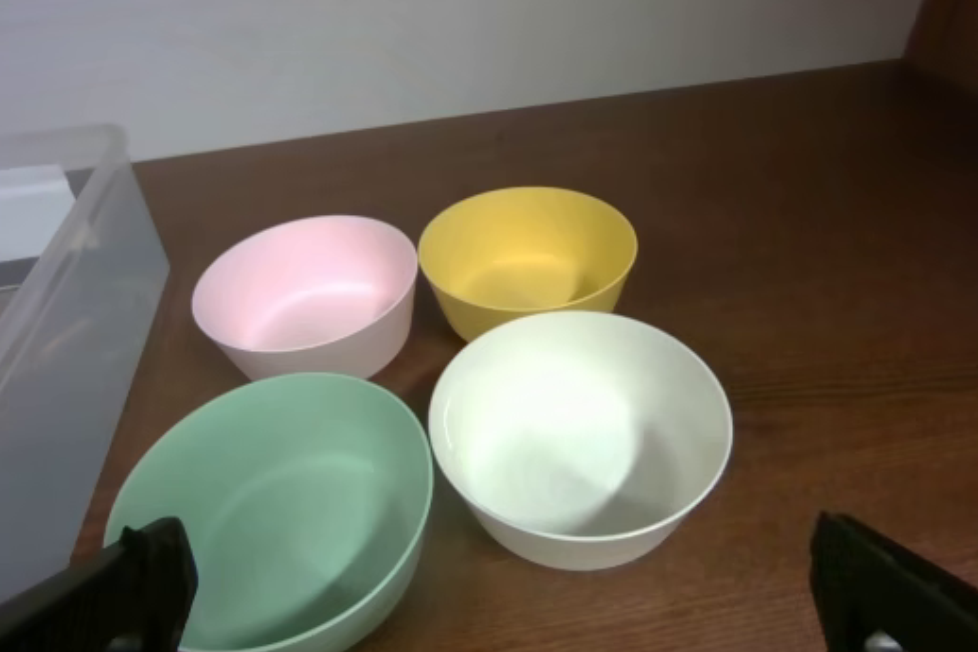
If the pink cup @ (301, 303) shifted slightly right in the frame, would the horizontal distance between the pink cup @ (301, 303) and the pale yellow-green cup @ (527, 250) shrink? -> yes
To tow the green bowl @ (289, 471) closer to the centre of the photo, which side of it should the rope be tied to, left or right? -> right
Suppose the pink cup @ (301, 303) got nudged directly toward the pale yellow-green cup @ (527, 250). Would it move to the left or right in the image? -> right
